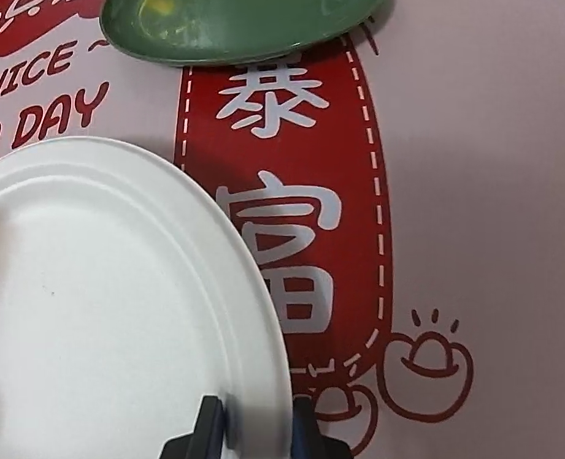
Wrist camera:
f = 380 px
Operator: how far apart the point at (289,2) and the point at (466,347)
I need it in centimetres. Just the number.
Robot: 21.0
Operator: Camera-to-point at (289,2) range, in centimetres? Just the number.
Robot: 20.0
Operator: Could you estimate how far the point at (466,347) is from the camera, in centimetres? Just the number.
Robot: 14.0
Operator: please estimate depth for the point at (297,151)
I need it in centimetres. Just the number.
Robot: 17.2
